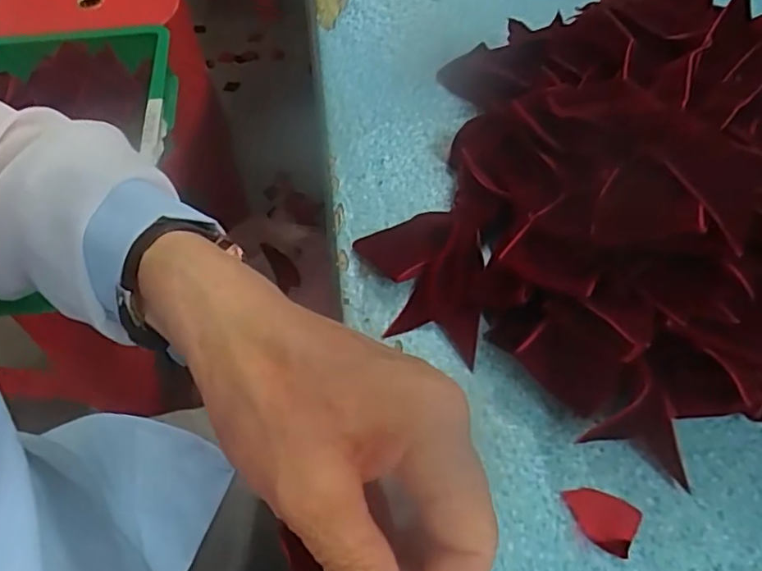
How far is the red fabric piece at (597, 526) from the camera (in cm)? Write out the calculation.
Edge pixels: (561, 494), (640, 526)
Physical span: about 3.4 cm
Apparent span = sqrt((640 - 561)^2 + (526 - 494)^2) = 85 px
Focal length: about 600 px
Distance from the camera = focal length * physical span / apparent span = 600 * 3.4 / 85 = 24.0 cm
